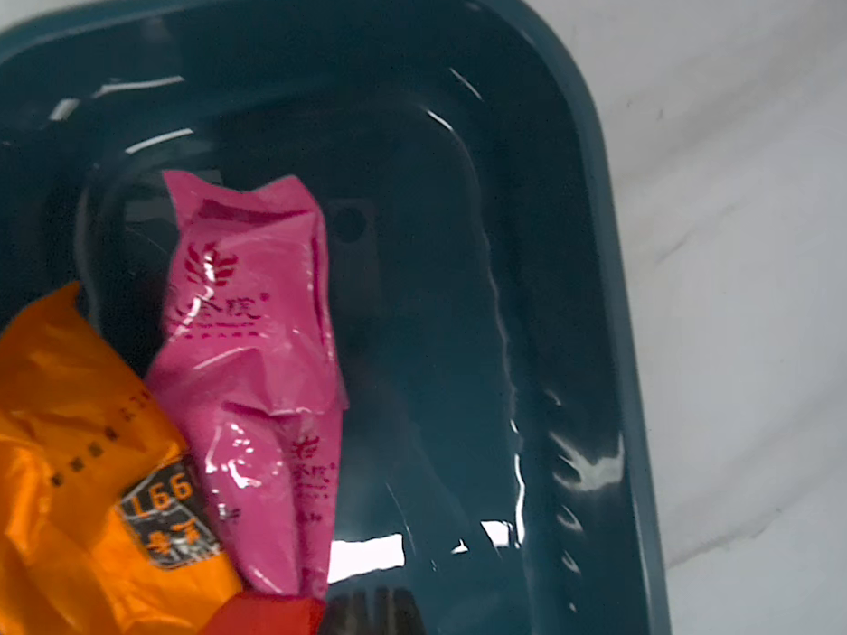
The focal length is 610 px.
(1) For a two-finger grasp, how wide is the pink tea bag at (245, 365), in cm?
Solution: 4.7
(2) What's the depth to the pink tea bag at (245, 365), in cm?
Solution: 14.2
